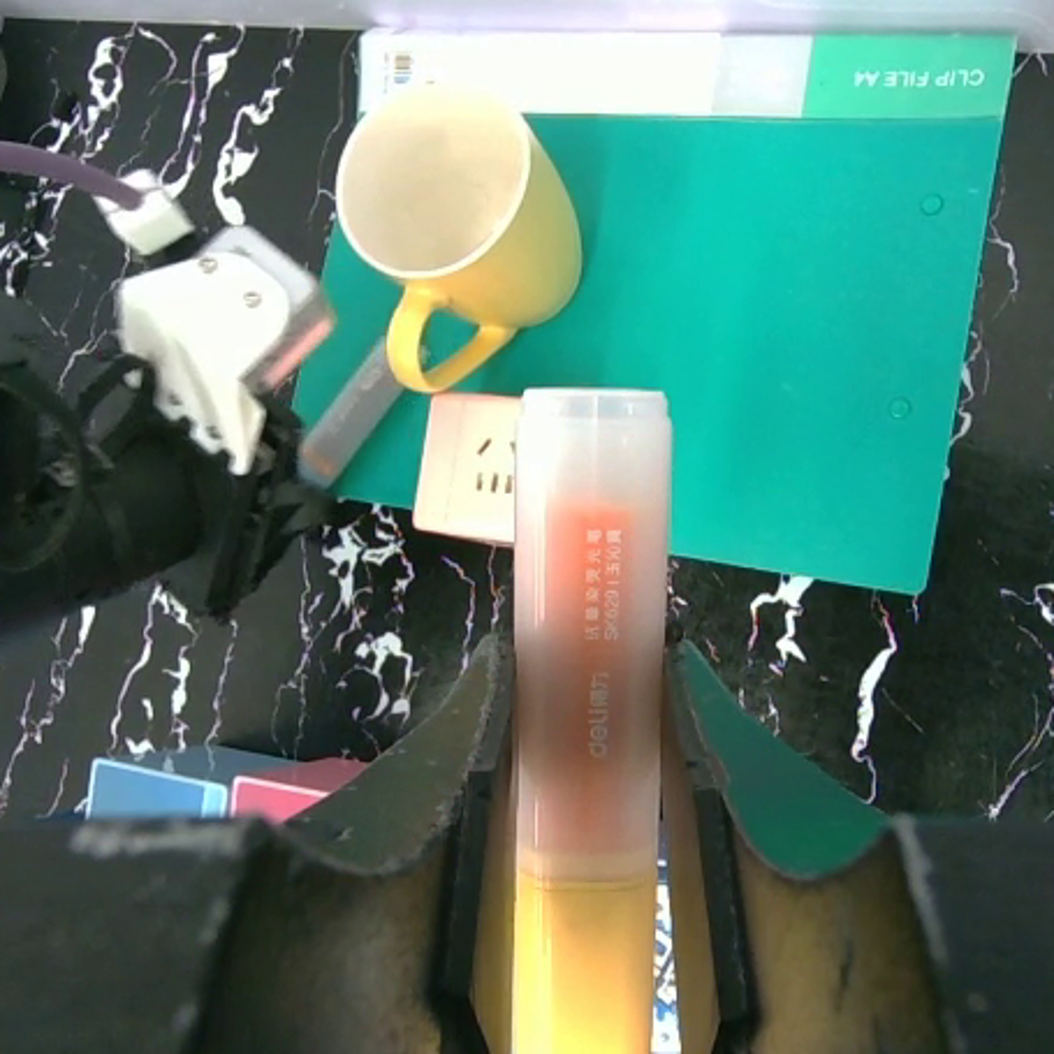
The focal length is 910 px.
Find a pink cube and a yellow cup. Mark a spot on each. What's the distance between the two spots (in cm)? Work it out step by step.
Pink cube: at (276, 795), depth: about 37.1 cm
Yellow cup: at (450, 195), depth: about 39.4 cm
Difference in the image plane: about 26.4 cm
Depth difference = 39.4 - 37.1 = 2.3 cm
Distance = sqrt(difference in the image plane^2 + depth difference^2) = sqrt(26.4^2 + 2.3^2) = 26.5 cm
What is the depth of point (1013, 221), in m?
0.386
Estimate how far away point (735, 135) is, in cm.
41.0
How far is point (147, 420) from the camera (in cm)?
32.6
